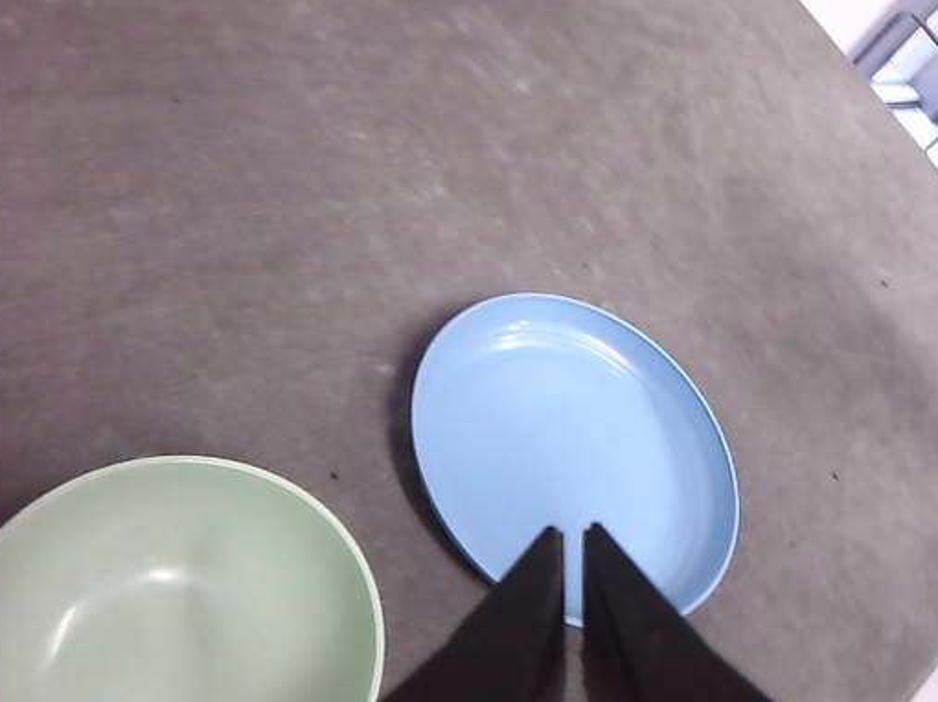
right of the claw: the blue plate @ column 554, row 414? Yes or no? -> No
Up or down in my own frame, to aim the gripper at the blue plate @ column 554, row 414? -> down
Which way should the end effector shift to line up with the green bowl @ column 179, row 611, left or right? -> left
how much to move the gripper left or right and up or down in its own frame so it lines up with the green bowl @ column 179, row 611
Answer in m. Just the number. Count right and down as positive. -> (-0.155, 0.139)
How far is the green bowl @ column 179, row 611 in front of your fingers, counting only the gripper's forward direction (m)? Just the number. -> 0.166
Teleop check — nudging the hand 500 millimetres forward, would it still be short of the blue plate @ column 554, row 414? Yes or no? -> No
